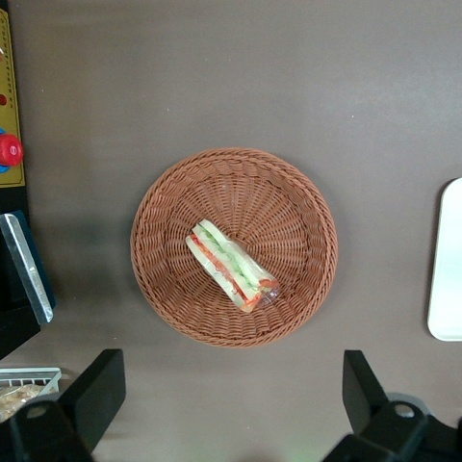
### If the sandwich drifted to the right in the image, would it gain clearance from the red stop button seen at column 2, row 150?
yes

### If the gripper ignored the item closer to the image's bottom edge, which of the red stop button seen at column 2, row 150 or the sandwich would it pick?
the red stop button

### Nudge the sandwich a little leftward in the picture: are the red stop button seen at column 2, row 150 and the sandwich then further apart or closer together?
closer together

### If the sandwich were used as a stand-in for the size of the round reddish-brown wicker basket seen at column 165, row 192, would that overestimate or underestimate the size of the round reddish-brown wicker basket seen at column 165, row 192?
underestimate

